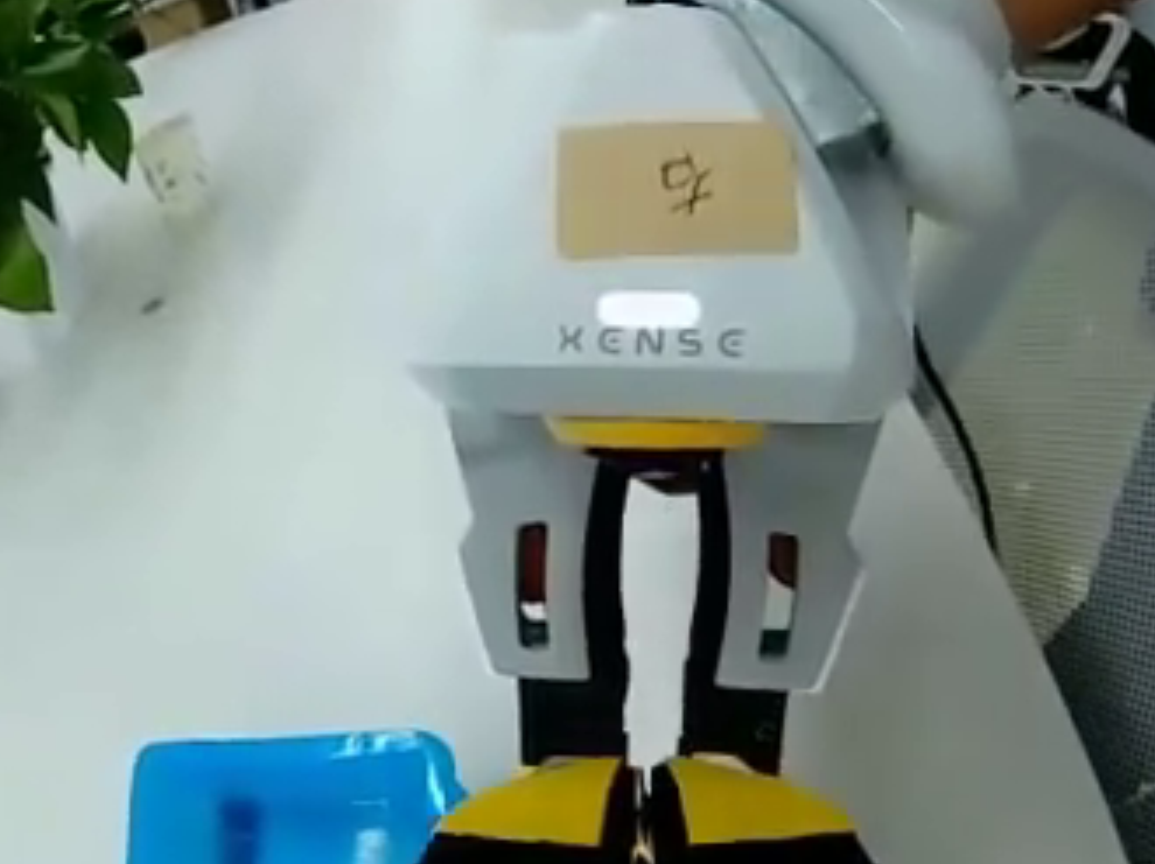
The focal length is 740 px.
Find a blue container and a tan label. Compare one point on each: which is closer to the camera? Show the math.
Blue container: at (260, 841), depth ≈ 22.4 cm
Tan label: at (649, 187), depth ≈ 7.8 cm
Compare the depths: 7.8 < 22.4
Closer: tan label
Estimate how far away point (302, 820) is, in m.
0.230
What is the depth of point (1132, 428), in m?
0.280
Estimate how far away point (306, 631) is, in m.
0.291
